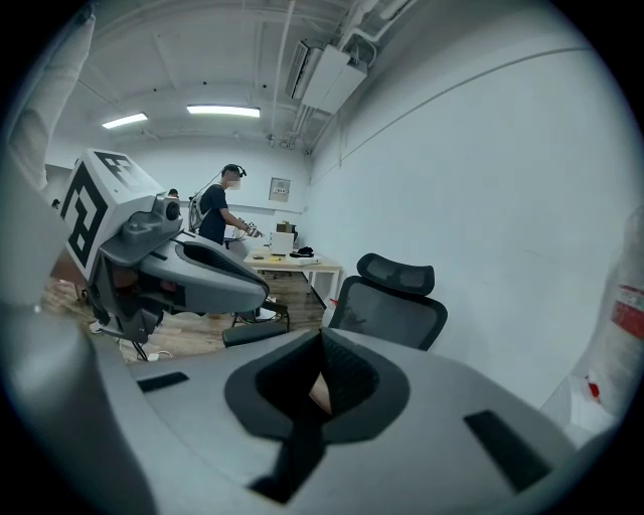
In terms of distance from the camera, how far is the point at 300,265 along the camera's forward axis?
1.420 meters

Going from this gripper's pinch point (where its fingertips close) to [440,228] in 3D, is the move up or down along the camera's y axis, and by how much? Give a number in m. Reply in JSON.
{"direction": "up", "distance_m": 0.195}

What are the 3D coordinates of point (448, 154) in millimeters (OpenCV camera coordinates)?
(685, -553, 593)

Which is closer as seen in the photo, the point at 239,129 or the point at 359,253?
the point at 359,253

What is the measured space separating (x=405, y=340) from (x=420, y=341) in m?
0.062

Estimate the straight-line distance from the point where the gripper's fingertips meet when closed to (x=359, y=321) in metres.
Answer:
0.657

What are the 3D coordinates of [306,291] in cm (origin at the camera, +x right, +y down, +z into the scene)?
(-27.5, 60.5, 252.8)

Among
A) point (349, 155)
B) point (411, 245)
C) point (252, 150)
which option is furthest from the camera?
point (252, 150)

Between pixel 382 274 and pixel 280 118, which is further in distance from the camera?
pixel 280 118

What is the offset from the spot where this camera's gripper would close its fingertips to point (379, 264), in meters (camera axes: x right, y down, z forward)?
(0.284, -0.012, 0.601)

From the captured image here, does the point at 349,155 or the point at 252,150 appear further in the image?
the point at 252,150

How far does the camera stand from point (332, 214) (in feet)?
6.567

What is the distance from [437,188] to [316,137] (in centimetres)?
290.9

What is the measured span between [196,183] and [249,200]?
49.79 inches

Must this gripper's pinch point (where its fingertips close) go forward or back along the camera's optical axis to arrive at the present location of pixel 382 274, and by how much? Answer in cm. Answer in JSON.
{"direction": "forward", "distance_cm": 57.1}

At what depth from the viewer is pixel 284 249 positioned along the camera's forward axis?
1.658 meters

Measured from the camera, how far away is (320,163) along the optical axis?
2645 mm

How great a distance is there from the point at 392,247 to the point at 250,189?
326.0 cm

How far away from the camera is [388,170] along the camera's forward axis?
1051mm

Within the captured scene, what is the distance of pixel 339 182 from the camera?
1868 millimetres

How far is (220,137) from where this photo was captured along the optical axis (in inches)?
96.16

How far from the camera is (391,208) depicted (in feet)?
3.371

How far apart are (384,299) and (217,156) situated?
156.51 inches

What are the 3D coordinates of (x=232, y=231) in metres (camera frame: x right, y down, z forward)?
(-1.845, -0.490, 2.843)

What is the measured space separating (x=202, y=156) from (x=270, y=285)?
3.175 meters

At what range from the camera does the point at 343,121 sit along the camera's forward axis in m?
1.790

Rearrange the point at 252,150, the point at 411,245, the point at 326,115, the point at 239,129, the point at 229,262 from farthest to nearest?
the point at 252,150 > the point at 239,129 > the point at 326,115 > the point at 411,245 > the point at 229,262
